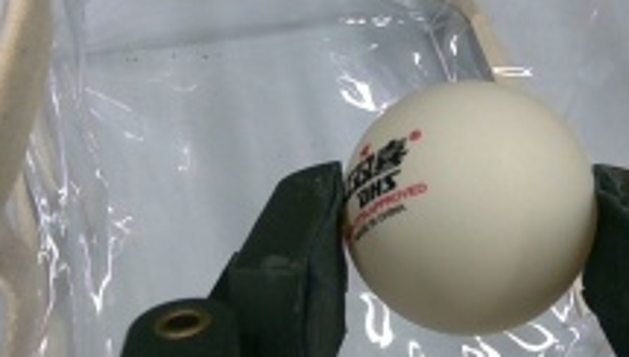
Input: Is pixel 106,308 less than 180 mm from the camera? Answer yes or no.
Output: no
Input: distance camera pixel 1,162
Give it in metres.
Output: Its depth is about 0.095 m.
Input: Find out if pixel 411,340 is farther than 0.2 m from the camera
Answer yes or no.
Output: yes
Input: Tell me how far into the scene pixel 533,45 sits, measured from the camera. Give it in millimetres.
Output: Roughly 363 mm.
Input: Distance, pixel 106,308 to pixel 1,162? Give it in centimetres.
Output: About 21.1 cm, straight-line.
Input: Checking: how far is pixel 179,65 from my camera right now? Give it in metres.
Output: It's about 0.337 m away.
